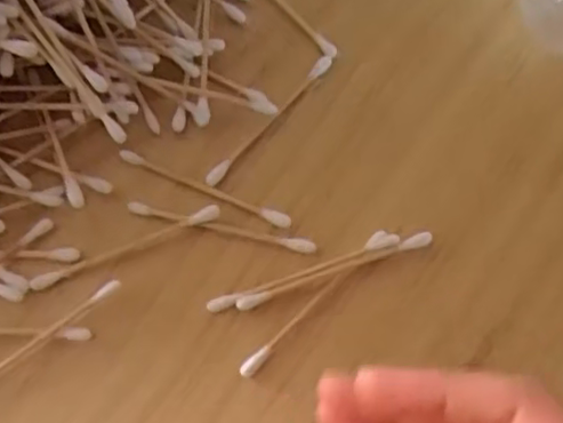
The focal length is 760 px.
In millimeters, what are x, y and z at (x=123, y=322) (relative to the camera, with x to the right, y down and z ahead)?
(-56, 39, 267)

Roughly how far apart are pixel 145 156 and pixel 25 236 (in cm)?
5.3

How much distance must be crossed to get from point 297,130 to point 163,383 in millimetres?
106

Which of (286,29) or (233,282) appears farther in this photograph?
(286,29)

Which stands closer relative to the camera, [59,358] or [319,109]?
[59,358]

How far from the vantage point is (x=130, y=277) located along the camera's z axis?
0.891 feet

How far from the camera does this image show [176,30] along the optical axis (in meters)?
0.301

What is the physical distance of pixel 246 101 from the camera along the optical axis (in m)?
0.294

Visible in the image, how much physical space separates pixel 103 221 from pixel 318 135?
8.7cm

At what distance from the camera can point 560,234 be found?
0.907 feet

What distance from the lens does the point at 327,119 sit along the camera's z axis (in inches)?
11.54

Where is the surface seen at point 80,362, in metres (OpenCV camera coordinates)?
(-0.070, 0.053, 0.263)

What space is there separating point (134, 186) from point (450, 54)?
0.135m

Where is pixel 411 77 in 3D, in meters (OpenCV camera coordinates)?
(0.051, -0.053, 0.300)

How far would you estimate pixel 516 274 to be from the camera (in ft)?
0.891

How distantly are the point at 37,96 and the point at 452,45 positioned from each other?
0.165 m

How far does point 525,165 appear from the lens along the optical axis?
11.27 inches

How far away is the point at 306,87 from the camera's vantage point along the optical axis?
0.297 metres

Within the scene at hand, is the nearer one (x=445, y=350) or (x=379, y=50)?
(x=445, y=350)

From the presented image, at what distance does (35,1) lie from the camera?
27.1 cm

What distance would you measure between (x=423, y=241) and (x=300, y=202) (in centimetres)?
4.7
